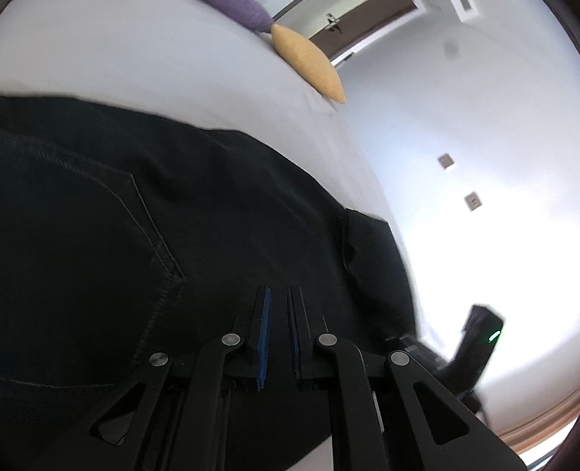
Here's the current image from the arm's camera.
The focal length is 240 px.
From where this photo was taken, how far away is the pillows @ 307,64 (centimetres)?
The depth is 70 centimetres.
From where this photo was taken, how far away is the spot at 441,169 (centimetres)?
The depth is 132 centimetres.
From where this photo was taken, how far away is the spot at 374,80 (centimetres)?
The depth is 203 centimetres.
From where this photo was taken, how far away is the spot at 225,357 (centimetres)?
The depth is 7 centimetres.
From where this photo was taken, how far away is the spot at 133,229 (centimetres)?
The depth is 12 centimetres.
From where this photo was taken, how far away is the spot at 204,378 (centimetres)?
The depth is 6 centimetres.
